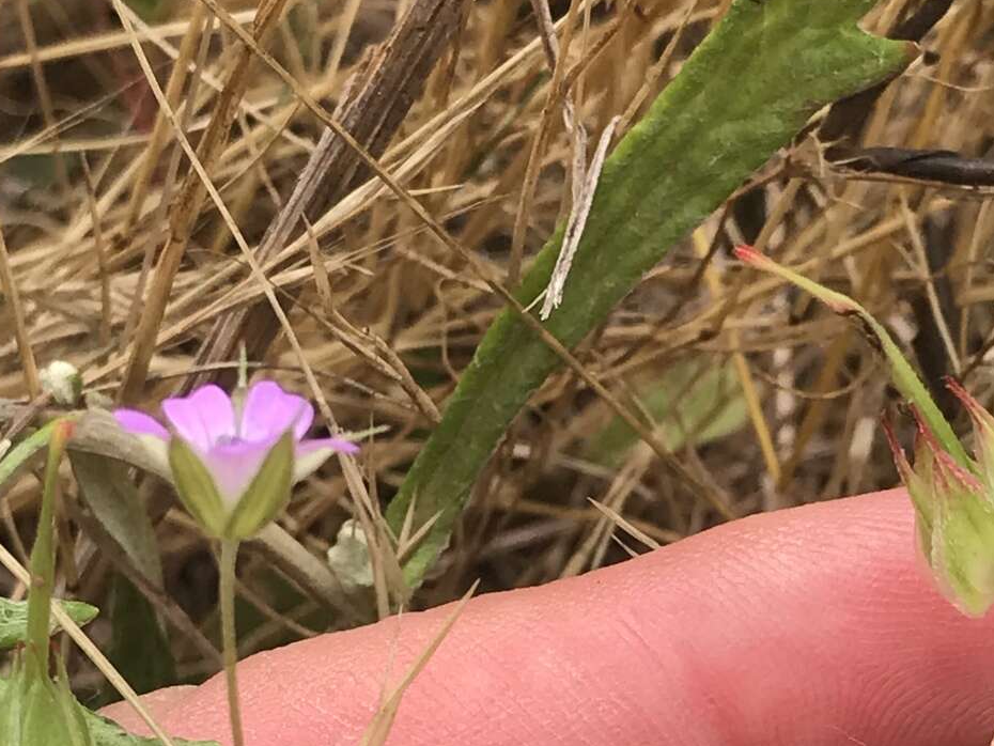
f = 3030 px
At its longest, the purple flower measures roughly 0.5 inches.
The z-distance from the camera to the purple flower is 6.3 inches.
